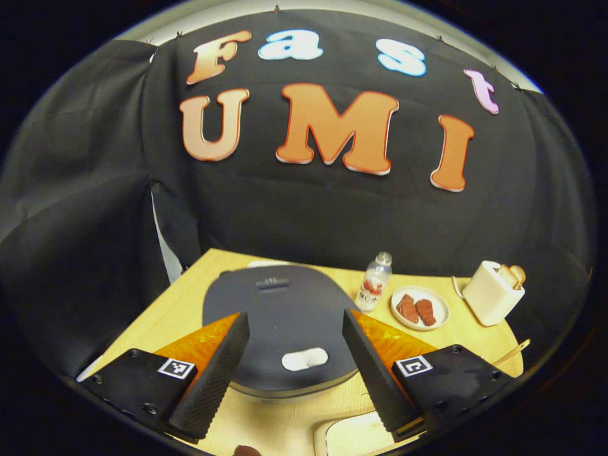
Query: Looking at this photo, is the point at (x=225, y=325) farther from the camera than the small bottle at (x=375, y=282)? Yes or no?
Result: No.
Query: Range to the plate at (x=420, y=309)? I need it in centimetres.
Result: Roughly 47.8 cm.
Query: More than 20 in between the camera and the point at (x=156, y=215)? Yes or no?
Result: Yes.
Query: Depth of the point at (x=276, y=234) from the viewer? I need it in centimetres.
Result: Roughly 74.9 cm.
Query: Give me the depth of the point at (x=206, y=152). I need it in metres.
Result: Roughly 0.647 m.
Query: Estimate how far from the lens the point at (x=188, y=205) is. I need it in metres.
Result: Roughly 0.857 m.
